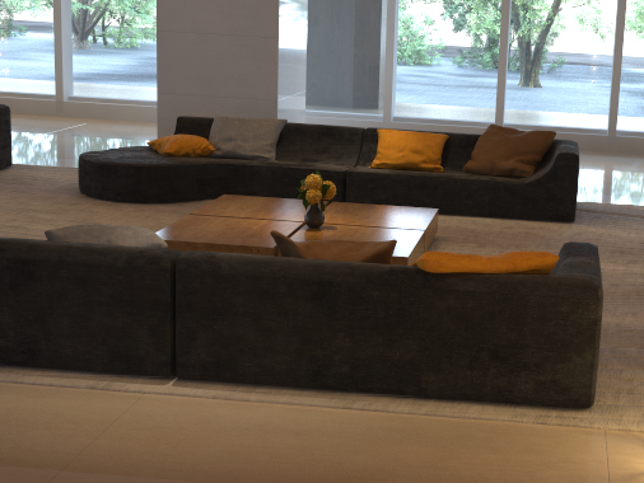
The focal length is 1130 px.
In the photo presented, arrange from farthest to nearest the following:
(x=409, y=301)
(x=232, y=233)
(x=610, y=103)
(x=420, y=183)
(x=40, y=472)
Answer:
1. (x=610, y=103)
2. (x=420, y=183)
3. (x=232, y=233)
4. (x=409, y=301)
5. (x=40, y=472)

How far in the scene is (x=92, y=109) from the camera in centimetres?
1466

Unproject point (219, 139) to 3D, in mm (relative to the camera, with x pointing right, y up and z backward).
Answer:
(-851, 867, -9777)

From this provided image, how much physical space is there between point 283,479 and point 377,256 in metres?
1.26

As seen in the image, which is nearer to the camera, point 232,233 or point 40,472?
point 40,472

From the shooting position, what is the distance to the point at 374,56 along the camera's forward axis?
1398cm

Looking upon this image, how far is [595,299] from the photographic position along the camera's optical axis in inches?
186

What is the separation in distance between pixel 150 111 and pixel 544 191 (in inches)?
273

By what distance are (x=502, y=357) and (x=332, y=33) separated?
972cm

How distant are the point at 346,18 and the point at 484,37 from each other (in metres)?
1.71

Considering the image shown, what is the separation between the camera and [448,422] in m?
4.75

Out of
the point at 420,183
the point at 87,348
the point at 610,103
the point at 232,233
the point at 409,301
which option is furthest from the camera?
the point at 610,103

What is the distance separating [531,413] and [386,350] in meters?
0.69

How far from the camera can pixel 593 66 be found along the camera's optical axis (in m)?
13.4

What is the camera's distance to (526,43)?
13550mm

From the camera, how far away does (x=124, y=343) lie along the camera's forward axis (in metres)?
5.19

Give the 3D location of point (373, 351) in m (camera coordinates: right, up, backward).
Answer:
(0.23, -0.48, -4.95)

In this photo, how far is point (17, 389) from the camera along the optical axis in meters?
5.12

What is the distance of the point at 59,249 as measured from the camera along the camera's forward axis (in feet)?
17.0

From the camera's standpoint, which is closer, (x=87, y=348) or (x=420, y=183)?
(x=87, y=348)

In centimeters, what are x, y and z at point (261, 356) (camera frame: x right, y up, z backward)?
(-26, -51, -507)

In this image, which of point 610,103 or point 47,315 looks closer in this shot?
point 47,315

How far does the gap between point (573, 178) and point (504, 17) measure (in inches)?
197
